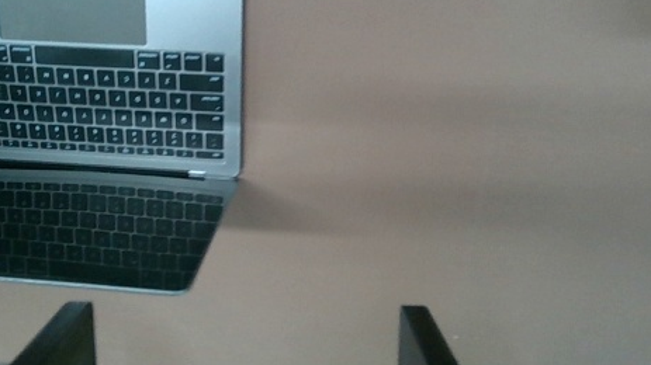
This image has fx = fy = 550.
Side of the gripper the keyboard at pixel [26, 97] is on (as seen in the image): left
In the image, the sideways direction away from the laptop for the gripper is right.
